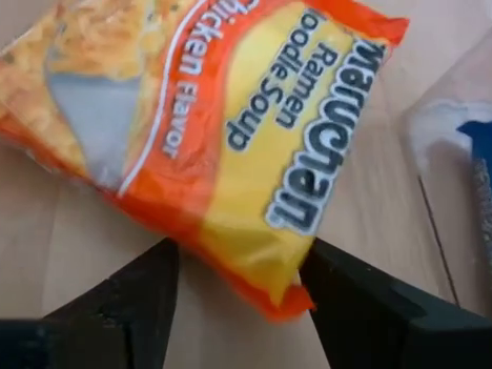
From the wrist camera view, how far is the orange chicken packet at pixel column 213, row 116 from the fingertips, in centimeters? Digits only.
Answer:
4.2
